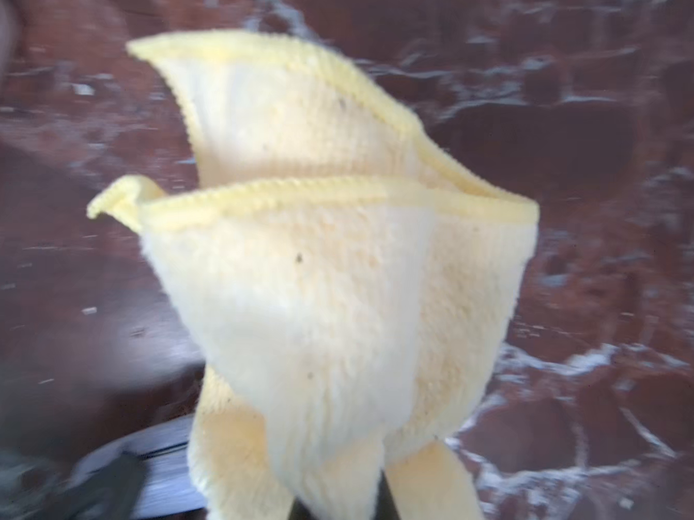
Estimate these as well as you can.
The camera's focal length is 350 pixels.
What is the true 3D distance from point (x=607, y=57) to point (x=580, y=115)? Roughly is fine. 0.03 meters
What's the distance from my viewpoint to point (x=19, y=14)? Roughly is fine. 0.17 meters
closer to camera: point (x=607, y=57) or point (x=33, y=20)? Point (x=33, y=20)
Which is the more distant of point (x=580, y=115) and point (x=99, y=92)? Point (x=580, y=115)
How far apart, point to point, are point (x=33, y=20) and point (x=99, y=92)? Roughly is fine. 0.04 meters
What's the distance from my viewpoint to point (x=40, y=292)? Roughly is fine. 0.20 meters
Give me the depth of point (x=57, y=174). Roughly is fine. 0.19 meters
